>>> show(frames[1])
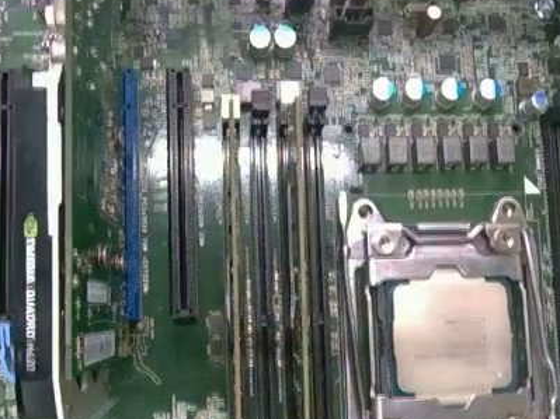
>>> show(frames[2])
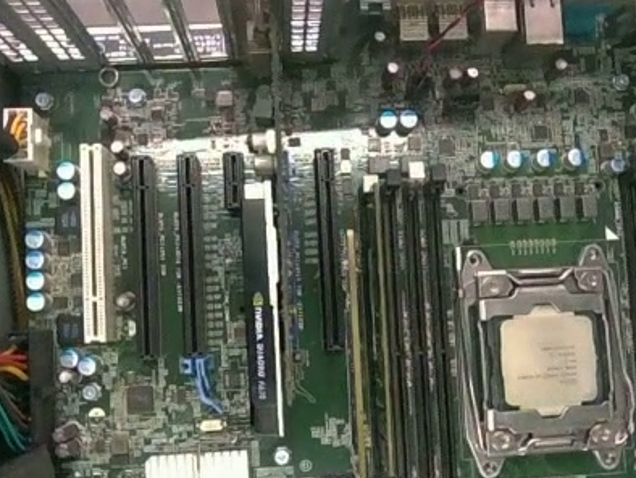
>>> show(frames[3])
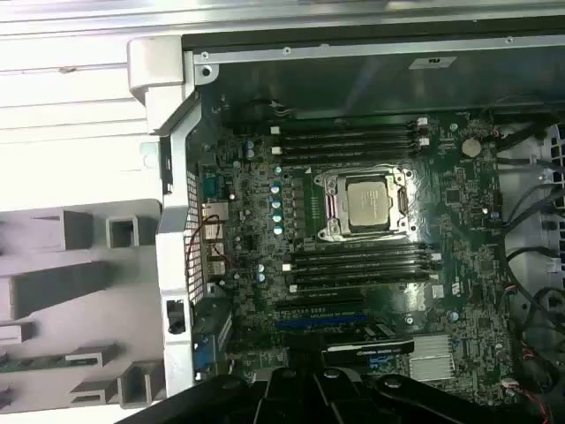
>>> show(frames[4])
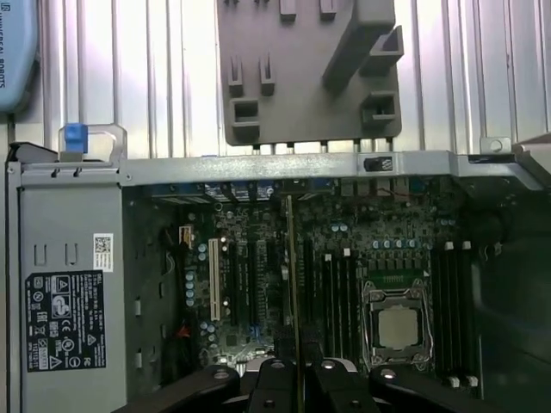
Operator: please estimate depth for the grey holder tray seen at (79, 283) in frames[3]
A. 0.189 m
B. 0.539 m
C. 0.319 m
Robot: C
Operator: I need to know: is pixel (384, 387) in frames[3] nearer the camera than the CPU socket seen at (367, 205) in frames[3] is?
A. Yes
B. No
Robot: A
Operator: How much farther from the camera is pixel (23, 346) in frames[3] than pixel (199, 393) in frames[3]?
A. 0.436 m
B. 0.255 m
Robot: B
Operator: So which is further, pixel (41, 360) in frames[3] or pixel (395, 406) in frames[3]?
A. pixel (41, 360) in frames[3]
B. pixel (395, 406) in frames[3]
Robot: A
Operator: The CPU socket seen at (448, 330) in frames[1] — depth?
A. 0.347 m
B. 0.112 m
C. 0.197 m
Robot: C
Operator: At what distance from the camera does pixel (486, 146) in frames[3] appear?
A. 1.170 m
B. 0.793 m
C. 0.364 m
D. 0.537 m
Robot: C
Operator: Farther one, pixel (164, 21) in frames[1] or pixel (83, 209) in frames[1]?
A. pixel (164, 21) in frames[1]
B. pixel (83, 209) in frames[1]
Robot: A
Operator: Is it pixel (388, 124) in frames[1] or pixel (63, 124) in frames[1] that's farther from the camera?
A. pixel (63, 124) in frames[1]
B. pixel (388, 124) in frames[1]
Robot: B
